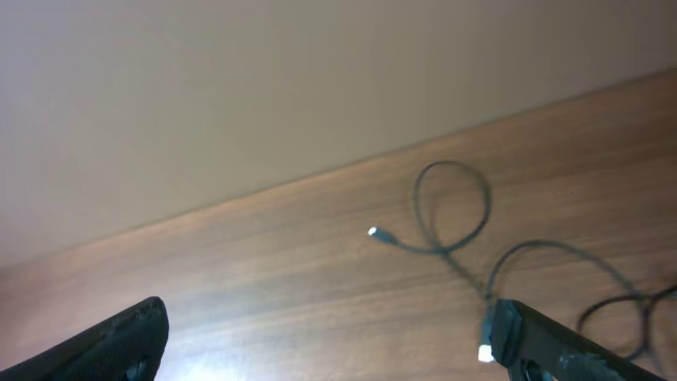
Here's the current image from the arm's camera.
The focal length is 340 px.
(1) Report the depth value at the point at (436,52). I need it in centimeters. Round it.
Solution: I'd say 44 cm.
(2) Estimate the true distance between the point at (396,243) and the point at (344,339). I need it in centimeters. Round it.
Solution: That's roughly 14 cm.
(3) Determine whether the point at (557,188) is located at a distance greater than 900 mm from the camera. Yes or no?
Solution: No
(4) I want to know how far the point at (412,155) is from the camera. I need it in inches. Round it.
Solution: I'd say 22 in.
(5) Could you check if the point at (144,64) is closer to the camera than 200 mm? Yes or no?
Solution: No
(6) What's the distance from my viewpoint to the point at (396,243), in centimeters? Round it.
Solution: I'd estimate 46 cm.
